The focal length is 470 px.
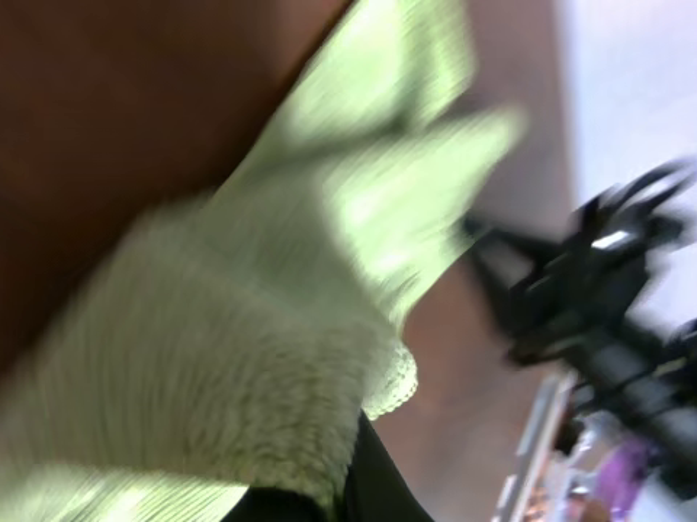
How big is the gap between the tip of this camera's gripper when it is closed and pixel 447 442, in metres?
0.415

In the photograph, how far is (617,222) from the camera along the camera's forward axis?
0.979 feet

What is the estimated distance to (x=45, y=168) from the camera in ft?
0.374

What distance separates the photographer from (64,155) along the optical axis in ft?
0.384

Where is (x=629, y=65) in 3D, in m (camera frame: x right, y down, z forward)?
(0.268, -0.187, 0.460)

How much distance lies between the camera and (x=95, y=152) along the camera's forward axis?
123mm

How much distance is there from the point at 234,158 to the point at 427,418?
1.018 ft

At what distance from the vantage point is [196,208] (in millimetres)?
149

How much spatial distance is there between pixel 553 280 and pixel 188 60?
0.223m

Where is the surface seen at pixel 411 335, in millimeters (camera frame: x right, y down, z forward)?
(43, 51, 325)

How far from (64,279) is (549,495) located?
4.486ft

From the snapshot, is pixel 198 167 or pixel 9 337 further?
pixel 198 167

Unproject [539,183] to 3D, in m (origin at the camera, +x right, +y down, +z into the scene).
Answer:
(0.193, -0.079, 0.488)

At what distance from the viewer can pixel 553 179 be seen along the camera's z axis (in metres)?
0.527

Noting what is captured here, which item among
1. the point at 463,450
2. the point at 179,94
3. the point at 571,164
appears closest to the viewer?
the point at 179,94

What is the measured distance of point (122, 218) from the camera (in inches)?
5.28

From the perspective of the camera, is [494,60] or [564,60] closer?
[494,60]

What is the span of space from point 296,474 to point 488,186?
1.100 feet

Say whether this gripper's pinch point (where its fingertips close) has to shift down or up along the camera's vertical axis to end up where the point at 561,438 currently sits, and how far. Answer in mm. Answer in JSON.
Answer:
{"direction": "down", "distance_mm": 441}

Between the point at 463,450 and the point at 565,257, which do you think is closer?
the point at 565,257

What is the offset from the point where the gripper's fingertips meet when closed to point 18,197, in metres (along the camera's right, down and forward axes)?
(-0.075, -0.049, 0.016)

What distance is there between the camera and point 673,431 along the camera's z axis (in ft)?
0.836

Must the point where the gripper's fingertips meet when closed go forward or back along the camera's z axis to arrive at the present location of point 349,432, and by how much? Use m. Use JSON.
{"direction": "back", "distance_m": 0.018}

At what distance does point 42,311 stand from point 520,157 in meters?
0.384

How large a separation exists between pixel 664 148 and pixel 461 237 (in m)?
0.392

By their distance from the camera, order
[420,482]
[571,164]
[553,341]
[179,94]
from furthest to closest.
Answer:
1. [571,164]
2. [420,482]
3. [553,341]
4. [179,94]

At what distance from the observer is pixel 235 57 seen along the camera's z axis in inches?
5.96
